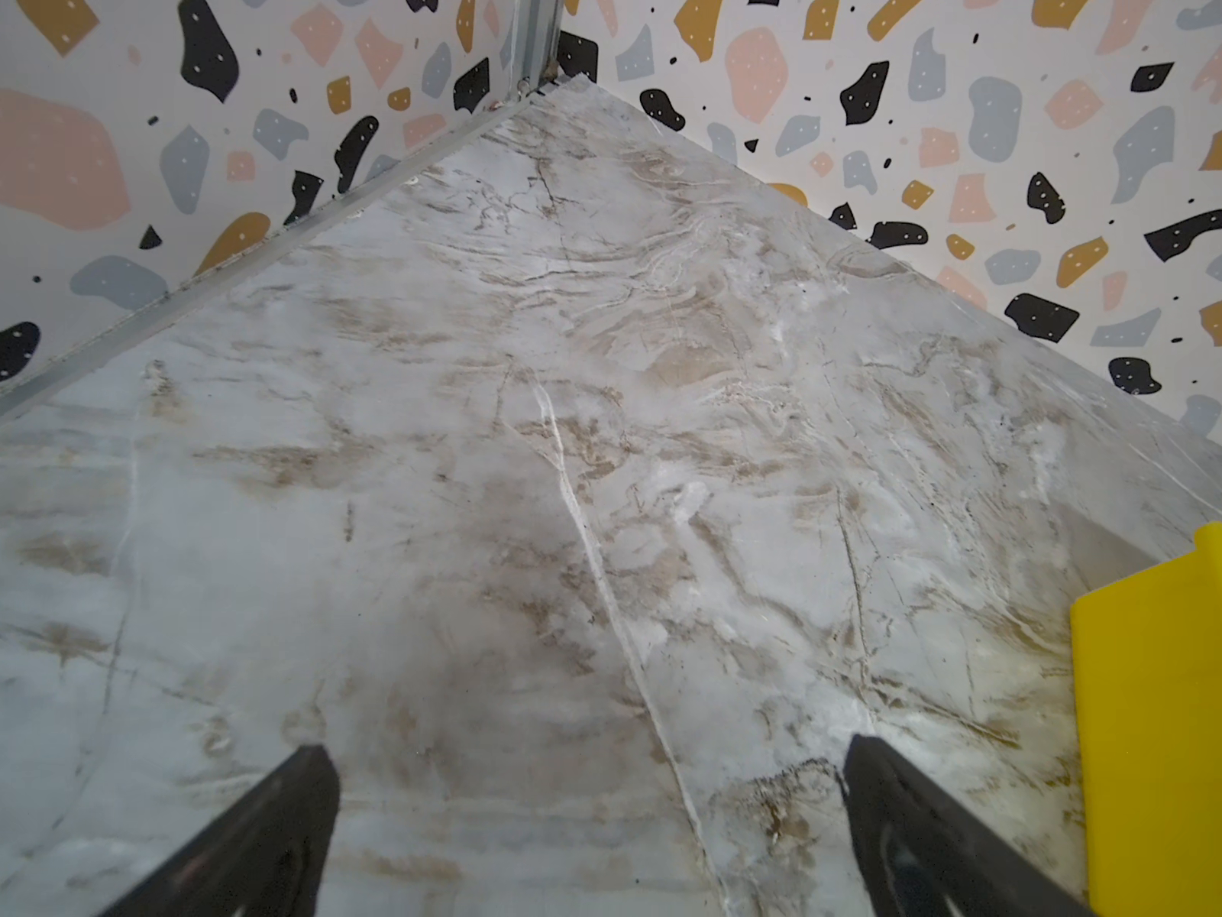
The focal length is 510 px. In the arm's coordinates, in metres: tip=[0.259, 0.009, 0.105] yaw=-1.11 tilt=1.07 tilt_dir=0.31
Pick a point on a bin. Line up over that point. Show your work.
Bin: pixel (1203, 715)
Where the gripper would land: (509, 814)
Offset right in the picture ~ 0.270 m
Offset up in the picture ~ 0.029 m
Picture right, in the arm's axes = (cos(yaw), sin(yaw)) = (cos(-1.11), sin(-1.11)) = (0.445, -0.896)
Picture up, in the arm's axes = (-sin(yaw), cos(yaw)) = (0.896, 0.445)
Move = offset right * picture right + offset up * picture up = 0.270 * (0.445, -0.896) + 0.029 * (0.896, 0.445) = (0.146, -0.229) m
Target = tip + move = (0.259, 0.009) + (0.146, -0.229) = (0.405, -0.220) m
Length of the move = sqrt(0.146**2 + (-0.229)**2) = 0.272 m
Lined up to begin with (within 0.02 m)? 0.272 >= 0.02, so no
